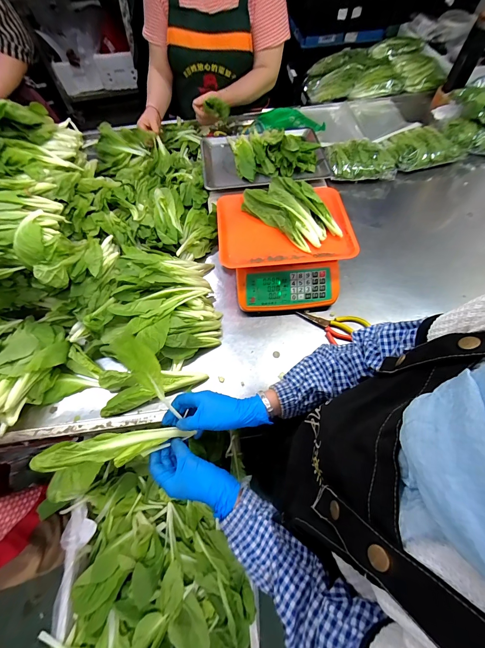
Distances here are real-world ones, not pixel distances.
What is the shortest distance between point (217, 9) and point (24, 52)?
24.50 inches

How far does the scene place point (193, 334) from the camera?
62.0 centimetres

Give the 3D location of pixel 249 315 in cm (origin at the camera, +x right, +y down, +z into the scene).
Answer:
(1.7, -1.9, 68.4)

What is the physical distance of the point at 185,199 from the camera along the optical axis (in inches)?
32.15

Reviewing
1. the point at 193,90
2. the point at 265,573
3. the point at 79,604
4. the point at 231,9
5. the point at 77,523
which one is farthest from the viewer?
the point at 193,90

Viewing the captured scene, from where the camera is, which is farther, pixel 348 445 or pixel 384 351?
pixel 384 351

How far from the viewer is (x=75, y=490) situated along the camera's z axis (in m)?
0.418

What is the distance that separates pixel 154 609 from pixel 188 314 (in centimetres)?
61.1

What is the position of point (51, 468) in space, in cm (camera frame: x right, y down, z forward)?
(-23.9, 18.0, 35.5)

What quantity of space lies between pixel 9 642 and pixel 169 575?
3.773 ft

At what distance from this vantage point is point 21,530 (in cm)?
73.7

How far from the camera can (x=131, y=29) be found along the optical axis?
1.712 meters

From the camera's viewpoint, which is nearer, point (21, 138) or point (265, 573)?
point (265, 573)

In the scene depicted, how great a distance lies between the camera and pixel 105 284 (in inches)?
25.85

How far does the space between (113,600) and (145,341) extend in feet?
1.807

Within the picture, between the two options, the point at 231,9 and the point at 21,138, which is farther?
the point at 231,9

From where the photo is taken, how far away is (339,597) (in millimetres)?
300

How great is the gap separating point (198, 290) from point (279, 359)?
238 millimetres

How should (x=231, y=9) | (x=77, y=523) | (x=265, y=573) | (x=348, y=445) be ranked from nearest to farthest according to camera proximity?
(x=348, y=445), (x=265, y=573), (x=77, y=523), (x=231, y=9)

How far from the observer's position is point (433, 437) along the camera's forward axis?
0.184m

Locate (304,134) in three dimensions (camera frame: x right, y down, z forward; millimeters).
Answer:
(183, -556, 836)

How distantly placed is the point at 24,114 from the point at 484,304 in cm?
94.9

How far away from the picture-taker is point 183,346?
23.31 inches
